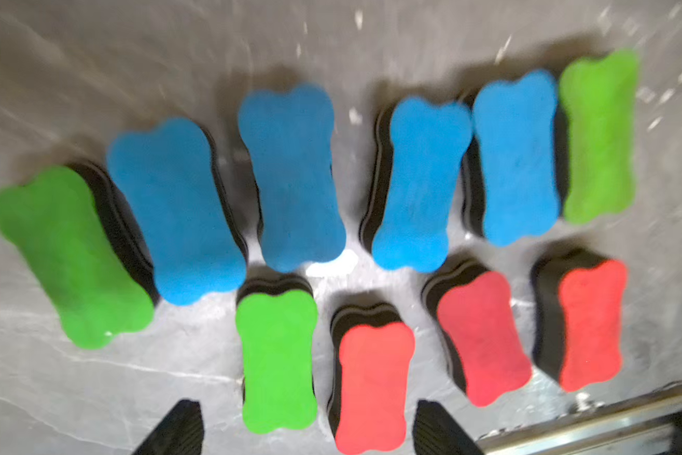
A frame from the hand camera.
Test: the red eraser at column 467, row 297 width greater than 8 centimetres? no
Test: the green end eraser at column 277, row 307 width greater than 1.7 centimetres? yes
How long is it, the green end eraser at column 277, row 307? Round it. I'd guess 7 centimetres.
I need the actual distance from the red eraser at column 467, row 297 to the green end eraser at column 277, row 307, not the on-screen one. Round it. I'd say 9 centimetres.
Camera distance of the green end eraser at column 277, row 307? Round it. That's 16 centimetres.
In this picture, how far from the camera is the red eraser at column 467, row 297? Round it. Roughly 17 centimetres.
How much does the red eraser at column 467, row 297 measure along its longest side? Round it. It comes to about 7 centimetres.
